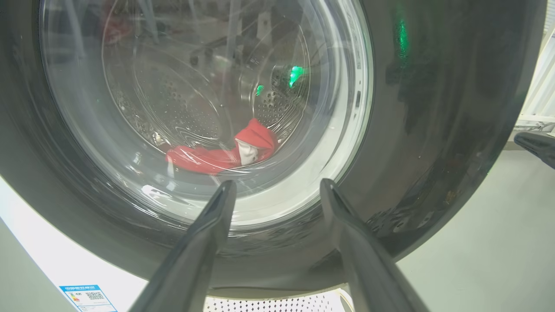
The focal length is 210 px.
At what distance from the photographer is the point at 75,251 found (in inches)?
12.23

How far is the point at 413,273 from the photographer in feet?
1.777

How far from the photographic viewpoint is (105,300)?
0.372 m

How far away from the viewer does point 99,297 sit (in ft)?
1.202

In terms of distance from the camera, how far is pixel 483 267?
56.0 centimetres

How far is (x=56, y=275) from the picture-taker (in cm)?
32.6

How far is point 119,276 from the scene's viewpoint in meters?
0.351

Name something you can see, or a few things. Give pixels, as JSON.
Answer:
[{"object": "red clothes", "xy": [204, 158]}, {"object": "drum", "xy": [181, 108]}]
